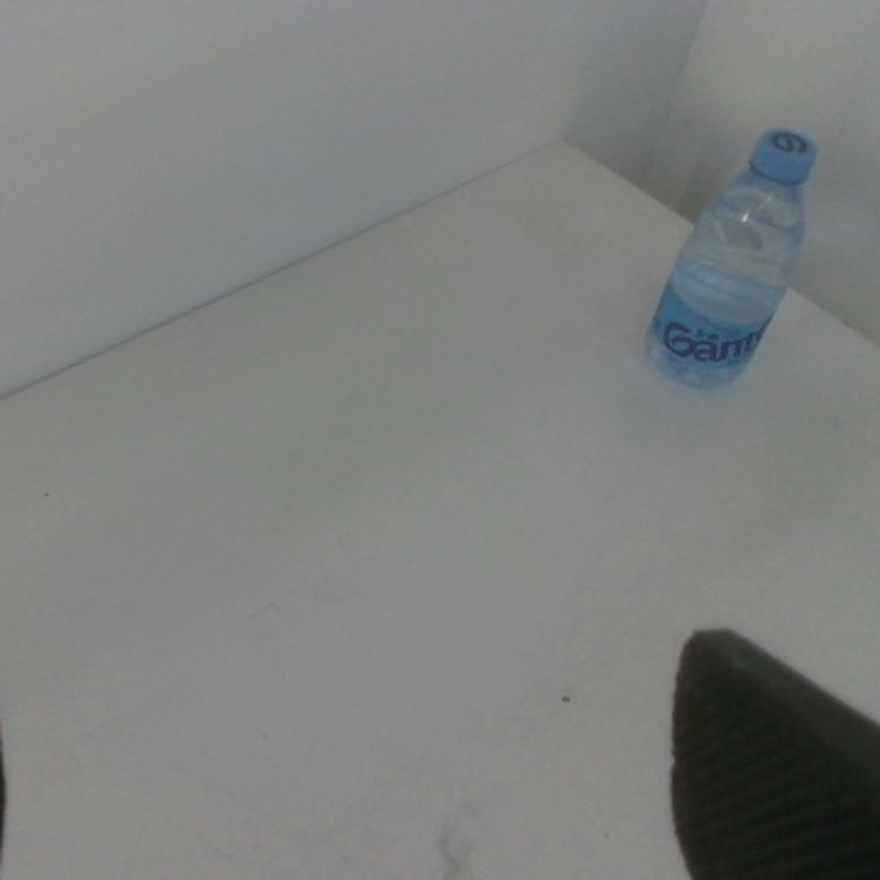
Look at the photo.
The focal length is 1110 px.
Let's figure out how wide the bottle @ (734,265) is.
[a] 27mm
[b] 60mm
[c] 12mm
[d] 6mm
b
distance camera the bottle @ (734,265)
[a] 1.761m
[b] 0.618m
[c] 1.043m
b
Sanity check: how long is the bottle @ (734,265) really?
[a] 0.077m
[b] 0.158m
b
